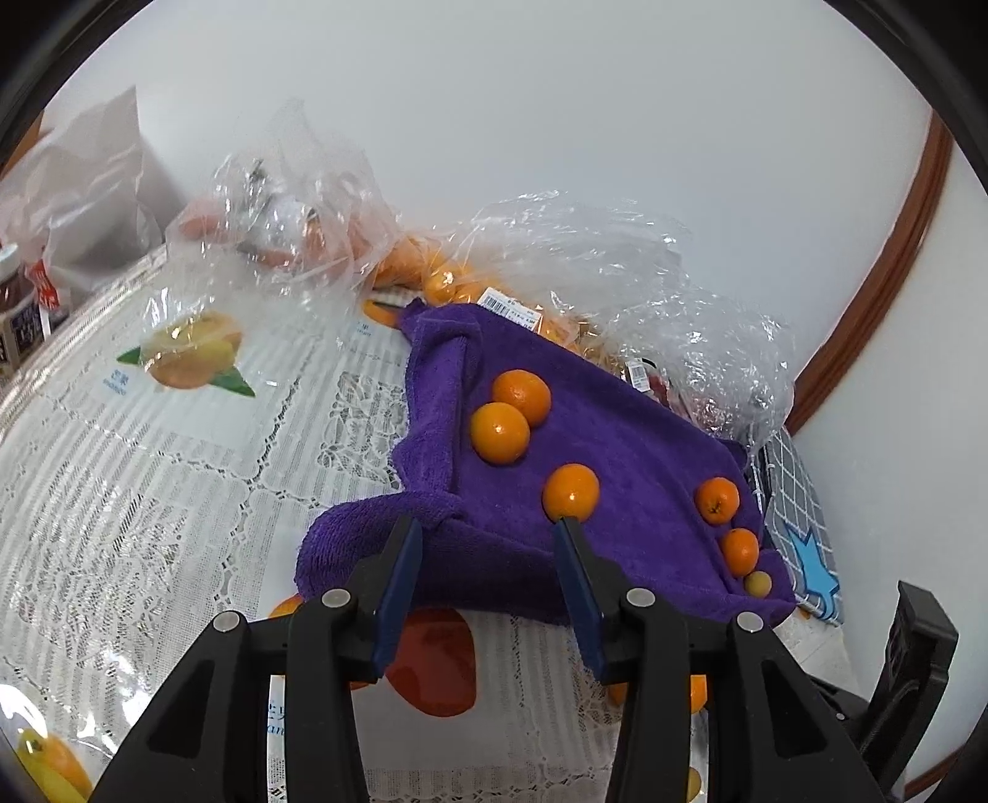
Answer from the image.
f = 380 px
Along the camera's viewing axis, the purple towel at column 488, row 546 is 0.13 m out.
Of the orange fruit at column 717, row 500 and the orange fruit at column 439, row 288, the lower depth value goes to the orange fruit at column 717, row 500.
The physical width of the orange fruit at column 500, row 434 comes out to 0.03 m.
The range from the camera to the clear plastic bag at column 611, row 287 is 0.38 m.
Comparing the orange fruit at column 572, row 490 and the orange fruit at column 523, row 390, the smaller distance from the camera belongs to the orange fruit at column 572, row 490.
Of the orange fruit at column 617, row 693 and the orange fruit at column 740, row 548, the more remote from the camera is the orange fruit at column 740, row 548.
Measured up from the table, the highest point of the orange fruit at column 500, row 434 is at 0.03 m.
